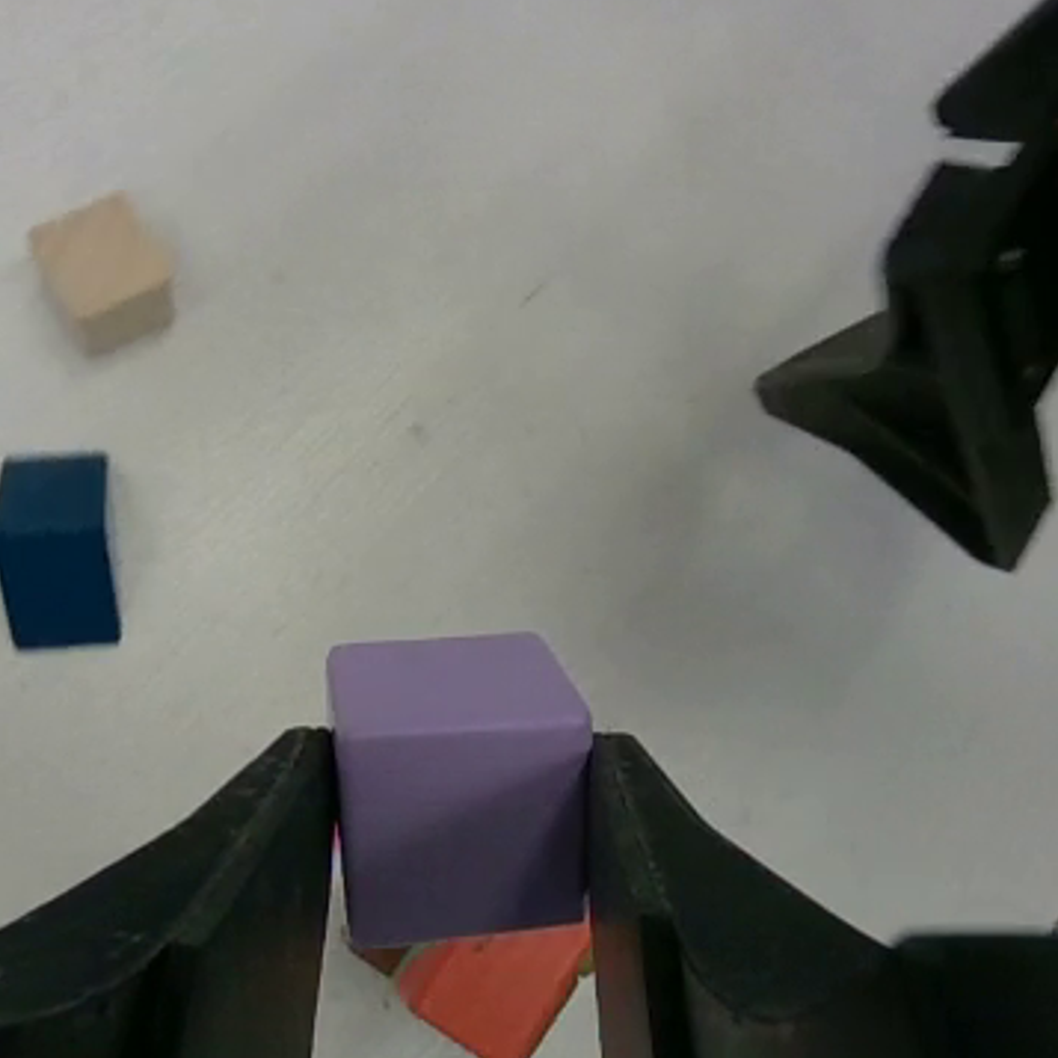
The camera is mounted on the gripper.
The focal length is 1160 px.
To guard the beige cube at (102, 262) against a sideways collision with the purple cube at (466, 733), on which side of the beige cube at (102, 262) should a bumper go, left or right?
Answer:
Right
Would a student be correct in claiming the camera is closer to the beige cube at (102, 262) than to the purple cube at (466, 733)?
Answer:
No
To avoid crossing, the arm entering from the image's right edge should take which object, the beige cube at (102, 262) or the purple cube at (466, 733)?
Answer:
The purple cube
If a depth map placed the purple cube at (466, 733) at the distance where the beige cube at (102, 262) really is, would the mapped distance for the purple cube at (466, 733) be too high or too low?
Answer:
Too high
